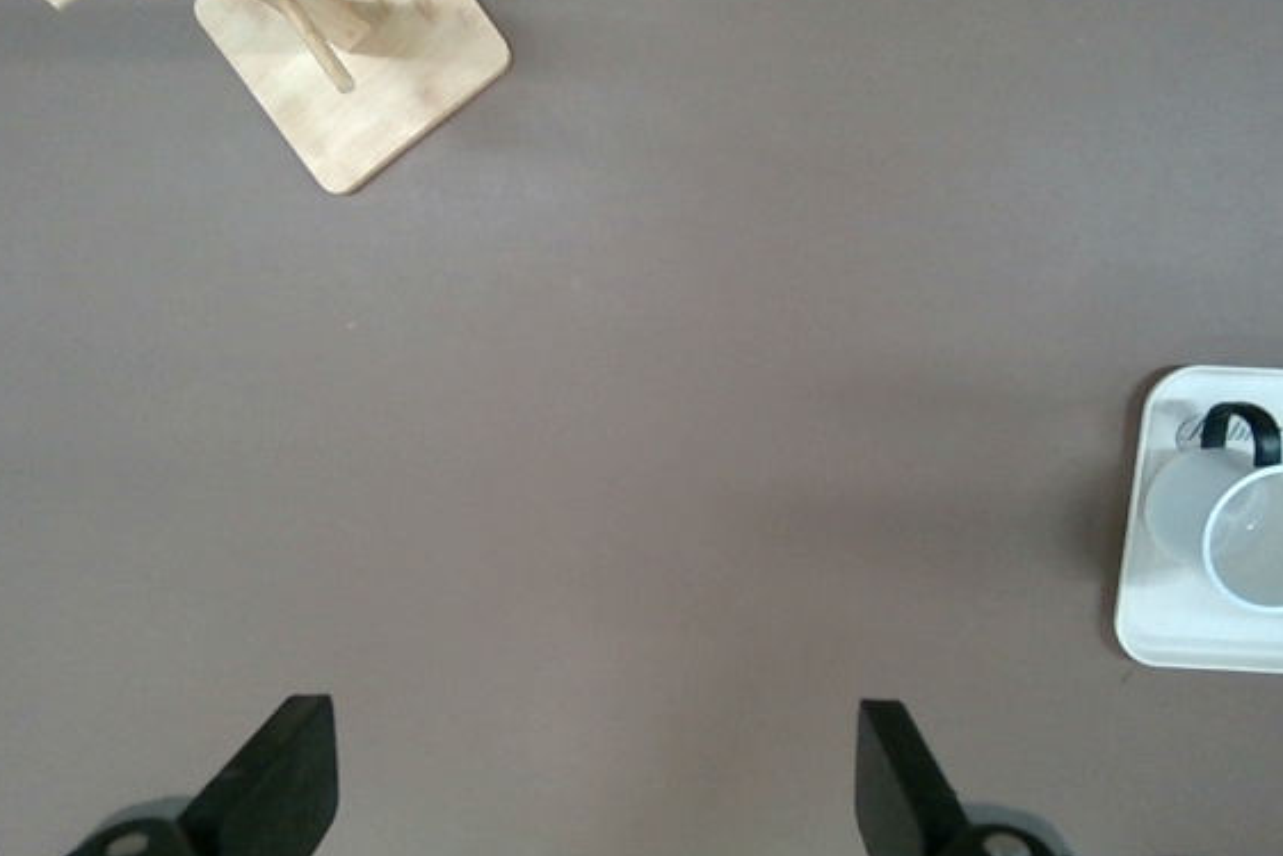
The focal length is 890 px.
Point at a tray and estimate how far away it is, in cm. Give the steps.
Location: (1174, 619)
Endpoints: (1243, 669), (1256, 370)
Size in the image = sqrt((1256 - 1243)**2 + (669 - 370)**2) = 299 px
Actual size ~ 22.0 cm
Depth = focal length * actual size / size in the image = 890 * 22.0 / 299 = 65.5 cm
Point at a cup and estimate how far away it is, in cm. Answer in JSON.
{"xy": [1270, 528], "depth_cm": 60.4}
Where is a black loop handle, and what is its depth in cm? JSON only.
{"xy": [1215, 428], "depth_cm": 60.1}
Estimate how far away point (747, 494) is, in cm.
64.3
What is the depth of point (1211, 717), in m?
0.66
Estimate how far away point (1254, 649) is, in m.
0.64
